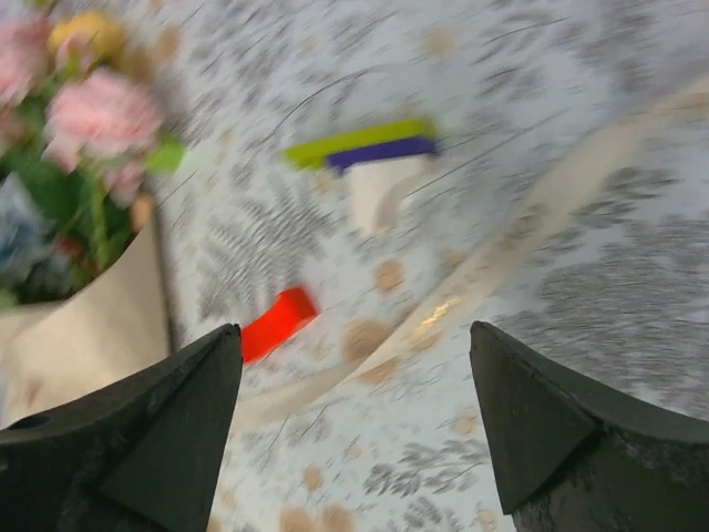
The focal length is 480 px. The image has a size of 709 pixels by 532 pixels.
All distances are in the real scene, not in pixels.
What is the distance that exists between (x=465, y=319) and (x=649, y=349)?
0.099m

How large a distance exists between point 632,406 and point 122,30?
0.465 m

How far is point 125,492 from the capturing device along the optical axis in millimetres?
75

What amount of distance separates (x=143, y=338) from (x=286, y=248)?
0.141 meters

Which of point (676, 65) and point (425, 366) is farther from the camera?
point (425, 366)

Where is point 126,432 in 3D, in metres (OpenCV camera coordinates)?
(-0.036, 0.026, 0.075)

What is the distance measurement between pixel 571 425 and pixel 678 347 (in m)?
0.208

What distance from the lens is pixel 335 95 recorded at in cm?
32.4

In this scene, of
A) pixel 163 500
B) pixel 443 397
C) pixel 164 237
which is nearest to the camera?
pixel 163 500

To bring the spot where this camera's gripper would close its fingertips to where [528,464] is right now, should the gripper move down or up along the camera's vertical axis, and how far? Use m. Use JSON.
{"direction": "down", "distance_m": 0.021}

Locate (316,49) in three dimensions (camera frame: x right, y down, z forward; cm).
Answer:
(-2.6, -14.7, 32.7)

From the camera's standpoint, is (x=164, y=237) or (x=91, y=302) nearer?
(x=91, y=302)

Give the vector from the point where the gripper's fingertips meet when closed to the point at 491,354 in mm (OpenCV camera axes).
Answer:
(35, 3, -26)

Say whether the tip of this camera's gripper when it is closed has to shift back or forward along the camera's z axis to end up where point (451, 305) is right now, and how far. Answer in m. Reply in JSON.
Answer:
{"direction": "forward", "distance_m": 0.149}

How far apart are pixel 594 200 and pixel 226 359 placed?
0.211 meters

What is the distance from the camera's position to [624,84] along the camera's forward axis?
24.0cm

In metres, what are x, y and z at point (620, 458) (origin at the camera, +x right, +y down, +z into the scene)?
(0.035, 0.026, 0.062)

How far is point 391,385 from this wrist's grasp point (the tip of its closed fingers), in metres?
0.188

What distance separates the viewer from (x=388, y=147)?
0.896ft

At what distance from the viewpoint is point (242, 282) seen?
0.383 m

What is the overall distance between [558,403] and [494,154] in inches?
8.56

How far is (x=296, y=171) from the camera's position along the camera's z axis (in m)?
0.345

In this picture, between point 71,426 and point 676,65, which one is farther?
point 676,65

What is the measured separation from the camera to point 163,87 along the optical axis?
1.327 feet

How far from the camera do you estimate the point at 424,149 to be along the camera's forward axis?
0.269 m

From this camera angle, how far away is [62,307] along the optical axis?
14.05 inches

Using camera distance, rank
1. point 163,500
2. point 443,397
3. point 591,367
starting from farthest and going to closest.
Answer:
point 443,397, point 591,367, point 163,500
